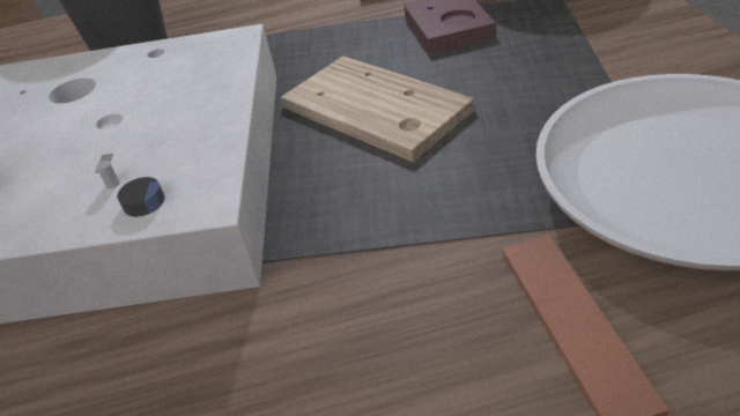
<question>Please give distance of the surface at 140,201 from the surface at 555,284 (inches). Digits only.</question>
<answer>7.5</answer>
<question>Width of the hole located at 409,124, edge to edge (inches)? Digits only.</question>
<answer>0.5</answer>
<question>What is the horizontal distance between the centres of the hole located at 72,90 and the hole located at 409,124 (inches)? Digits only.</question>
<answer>8.1</answer>
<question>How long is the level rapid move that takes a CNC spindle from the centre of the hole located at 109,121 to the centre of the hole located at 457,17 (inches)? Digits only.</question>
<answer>9.8</answer>
